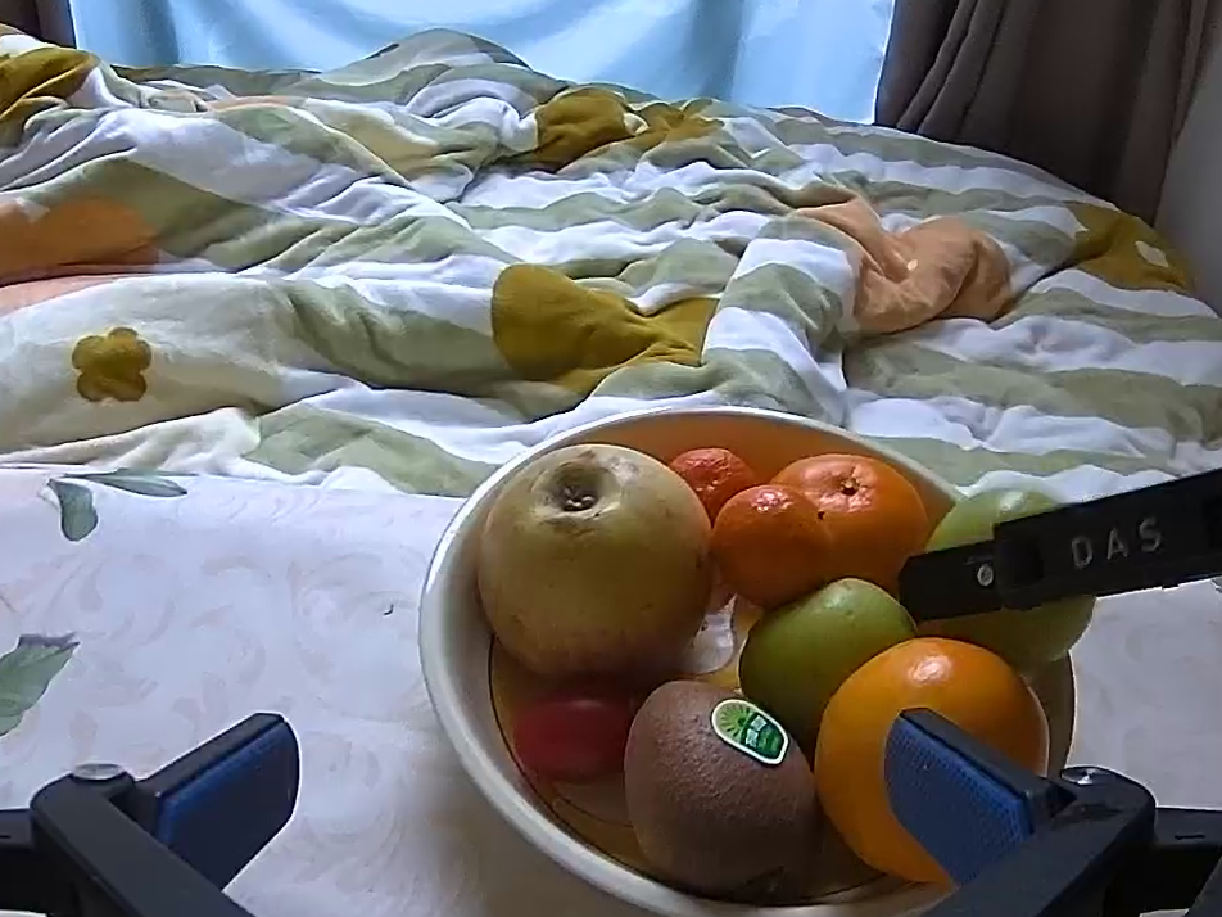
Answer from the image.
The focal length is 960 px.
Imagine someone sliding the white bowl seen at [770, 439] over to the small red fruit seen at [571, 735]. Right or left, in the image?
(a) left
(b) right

a

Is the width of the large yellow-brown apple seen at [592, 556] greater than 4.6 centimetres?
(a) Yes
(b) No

a

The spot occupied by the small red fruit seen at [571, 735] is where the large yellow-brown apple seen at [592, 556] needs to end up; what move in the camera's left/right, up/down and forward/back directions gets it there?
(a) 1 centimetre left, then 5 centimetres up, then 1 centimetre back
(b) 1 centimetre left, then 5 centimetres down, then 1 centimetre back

b

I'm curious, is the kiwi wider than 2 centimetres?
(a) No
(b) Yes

b

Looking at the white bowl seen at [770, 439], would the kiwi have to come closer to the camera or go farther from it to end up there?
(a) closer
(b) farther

b

